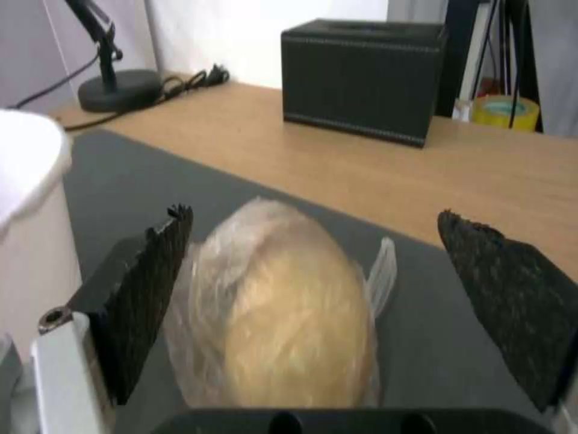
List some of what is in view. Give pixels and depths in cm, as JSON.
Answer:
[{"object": "mat", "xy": [121, 181], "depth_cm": 32.7}]

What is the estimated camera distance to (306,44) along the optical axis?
0.374m

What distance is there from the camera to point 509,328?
8.7 centimetres

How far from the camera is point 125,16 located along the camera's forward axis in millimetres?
677

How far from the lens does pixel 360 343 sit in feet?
0.407

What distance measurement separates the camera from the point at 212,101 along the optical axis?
1.703 feet

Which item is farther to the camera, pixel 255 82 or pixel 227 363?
pixel 255 82

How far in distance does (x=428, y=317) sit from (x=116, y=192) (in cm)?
30.8

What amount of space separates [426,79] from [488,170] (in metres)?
0.099

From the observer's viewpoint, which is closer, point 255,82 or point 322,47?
point 322,47

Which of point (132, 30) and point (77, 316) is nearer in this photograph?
point (77, 316)

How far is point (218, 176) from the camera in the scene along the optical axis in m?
0.324

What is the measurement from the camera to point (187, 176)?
0.327 metres

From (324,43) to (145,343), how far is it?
34.8 centimetres

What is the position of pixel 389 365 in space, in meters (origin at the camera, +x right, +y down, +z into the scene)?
(0.058, 0.063, 0.169)

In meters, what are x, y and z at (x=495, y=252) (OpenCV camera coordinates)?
(0.065, 0.008, 0.091)

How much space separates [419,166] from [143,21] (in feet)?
2.151

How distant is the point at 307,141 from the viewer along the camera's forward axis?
0.380 m
